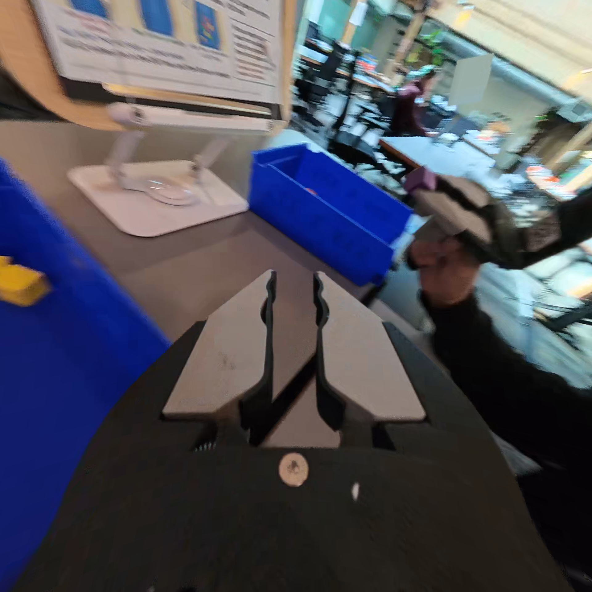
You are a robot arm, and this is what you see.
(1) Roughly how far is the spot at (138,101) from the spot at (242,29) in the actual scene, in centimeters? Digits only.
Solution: 16.9
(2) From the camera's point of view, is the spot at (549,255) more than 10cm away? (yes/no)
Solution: Yes.
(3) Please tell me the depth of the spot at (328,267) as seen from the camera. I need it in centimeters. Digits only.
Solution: 46.3
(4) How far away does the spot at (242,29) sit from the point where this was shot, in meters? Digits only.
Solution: 0.301
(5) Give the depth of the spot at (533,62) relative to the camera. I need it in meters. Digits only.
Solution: 4.435
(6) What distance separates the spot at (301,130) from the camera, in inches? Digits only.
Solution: 141.9
